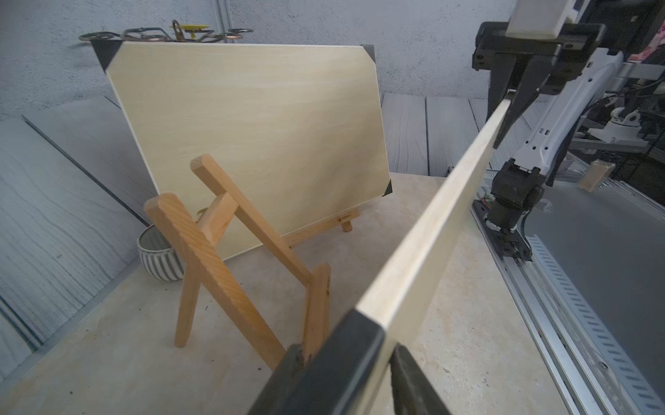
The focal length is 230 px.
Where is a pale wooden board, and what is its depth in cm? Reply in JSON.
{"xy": [278, 108], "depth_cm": 37.6}
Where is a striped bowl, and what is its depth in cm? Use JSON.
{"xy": [158, 255], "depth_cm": 35.4}
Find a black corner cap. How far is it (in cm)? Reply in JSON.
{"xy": [105, 48], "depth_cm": 25.9}
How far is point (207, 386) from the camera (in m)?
0.286
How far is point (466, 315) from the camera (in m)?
0.369
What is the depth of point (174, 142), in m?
0.306
